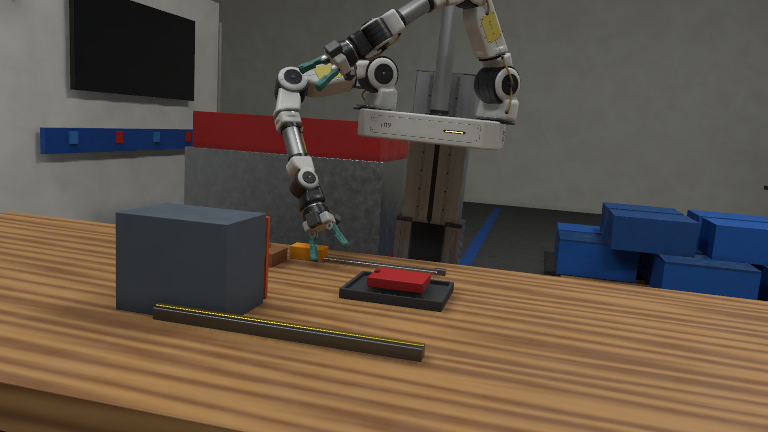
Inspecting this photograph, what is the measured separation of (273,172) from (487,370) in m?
3.640

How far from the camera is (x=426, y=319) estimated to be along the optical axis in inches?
45.44

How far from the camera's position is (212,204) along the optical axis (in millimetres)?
4554

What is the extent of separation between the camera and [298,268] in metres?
1.483

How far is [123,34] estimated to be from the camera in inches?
199.84

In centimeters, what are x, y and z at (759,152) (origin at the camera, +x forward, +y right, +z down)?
(903.5, 561.3, -94.9)

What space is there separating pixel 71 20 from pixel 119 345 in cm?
442.0

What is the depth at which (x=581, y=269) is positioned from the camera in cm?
433.3

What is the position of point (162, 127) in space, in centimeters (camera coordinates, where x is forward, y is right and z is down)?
(586.1, -214.8, -85.8)

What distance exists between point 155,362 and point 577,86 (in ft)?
31.455

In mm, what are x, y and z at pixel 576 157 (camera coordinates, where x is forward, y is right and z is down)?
(9700, 3089, -939)

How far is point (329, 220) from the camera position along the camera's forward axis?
151.3cm

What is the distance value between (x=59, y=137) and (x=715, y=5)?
29.246 feet

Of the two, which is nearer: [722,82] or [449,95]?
[449,95]

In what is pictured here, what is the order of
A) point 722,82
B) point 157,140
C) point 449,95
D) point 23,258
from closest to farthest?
point 23,258, point 449,95, point 157,140, point 722,82

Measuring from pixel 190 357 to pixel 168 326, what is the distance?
0.148 m

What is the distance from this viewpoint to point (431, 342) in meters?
1.033

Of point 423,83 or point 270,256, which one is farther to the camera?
point 423,83

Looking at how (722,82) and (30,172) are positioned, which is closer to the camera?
(30,172)

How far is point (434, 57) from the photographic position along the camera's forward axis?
10060mm

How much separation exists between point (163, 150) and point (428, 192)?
15.047 feet

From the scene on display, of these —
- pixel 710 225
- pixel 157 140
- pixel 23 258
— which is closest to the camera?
pixel 23 258

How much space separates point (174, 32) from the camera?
5.757m
